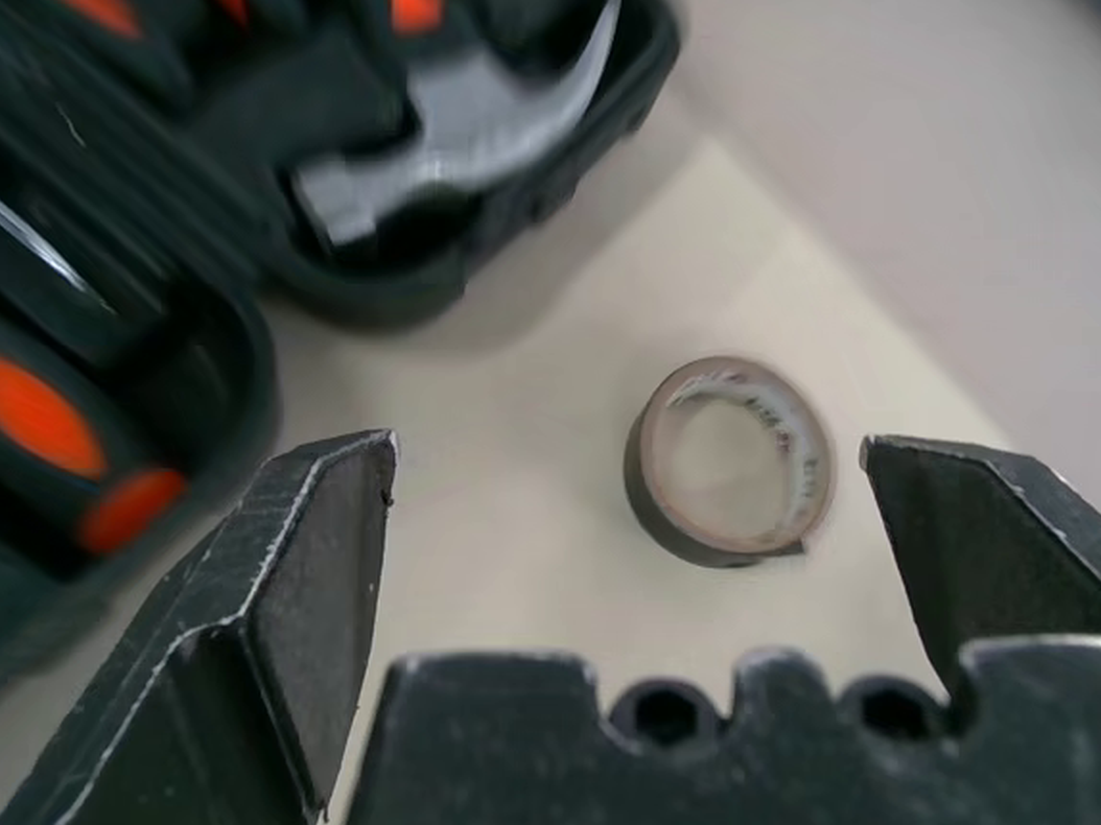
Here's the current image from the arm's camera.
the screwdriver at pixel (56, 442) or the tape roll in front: the screwdriver
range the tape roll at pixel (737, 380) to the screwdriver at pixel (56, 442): 14.7 centimetres
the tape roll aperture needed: 5.0 centimetres
